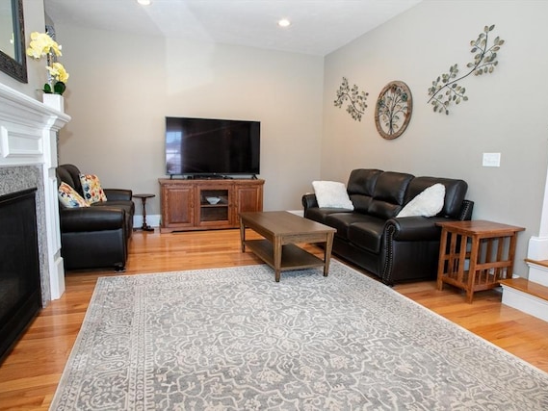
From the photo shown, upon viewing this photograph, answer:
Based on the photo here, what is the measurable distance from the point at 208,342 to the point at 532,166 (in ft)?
9.18

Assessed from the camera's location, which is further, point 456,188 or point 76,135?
point 76,135

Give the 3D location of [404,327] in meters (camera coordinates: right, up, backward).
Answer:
(0.86, -0.81, -2.28)

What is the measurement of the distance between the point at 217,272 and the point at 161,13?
10.7 feet

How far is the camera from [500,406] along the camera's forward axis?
5.10 feet

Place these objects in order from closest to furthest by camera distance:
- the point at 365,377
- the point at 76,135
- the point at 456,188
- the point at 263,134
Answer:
the point at 365,377
the point at 456,188
the point at 76,135
the point at 263,134

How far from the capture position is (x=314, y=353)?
196 centimetres

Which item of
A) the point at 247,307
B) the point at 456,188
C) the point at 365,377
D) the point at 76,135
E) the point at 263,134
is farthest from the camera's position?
the point at 263,134

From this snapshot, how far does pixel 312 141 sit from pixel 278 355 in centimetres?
472

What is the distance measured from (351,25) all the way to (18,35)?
3.73 meters

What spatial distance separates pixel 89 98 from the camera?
4914mm

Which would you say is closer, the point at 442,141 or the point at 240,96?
the point at 442,141

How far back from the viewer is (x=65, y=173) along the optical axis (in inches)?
147

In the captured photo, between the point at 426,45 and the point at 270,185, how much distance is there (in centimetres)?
314

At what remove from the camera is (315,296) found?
277cm

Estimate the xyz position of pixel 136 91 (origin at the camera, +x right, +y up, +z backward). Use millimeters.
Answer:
(-2018, 1666, -5097)

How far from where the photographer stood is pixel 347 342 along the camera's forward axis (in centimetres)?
209

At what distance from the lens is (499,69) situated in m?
3.00

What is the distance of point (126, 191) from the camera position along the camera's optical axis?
475cm

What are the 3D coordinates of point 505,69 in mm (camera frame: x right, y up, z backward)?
(1979, 1162, -2953)

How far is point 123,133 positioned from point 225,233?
6.90 ft

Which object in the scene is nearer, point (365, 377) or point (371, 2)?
point (365, 377)

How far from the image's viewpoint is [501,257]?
2.92 meters
